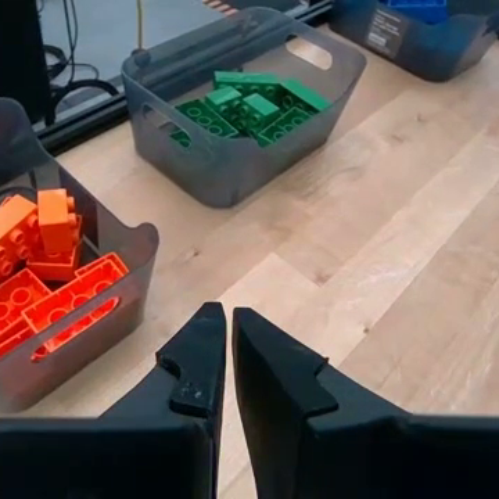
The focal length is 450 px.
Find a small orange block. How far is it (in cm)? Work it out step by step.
Pixel: (58, 221)
Endpoints: (57, 189), (61, 252)
Size in the image = sqrt((61 - 57)^2 + (252 - 189)^2) = 63 px
Physical size ≈ 4.4 cm
Distance from the camera = focal length * physical size / size in the image = 450 * 4.4 / 63 = 31.4 cm
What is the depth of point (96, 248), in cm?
34.5
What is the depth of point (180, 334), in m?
0.09
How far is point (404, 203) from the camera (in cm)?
40.5
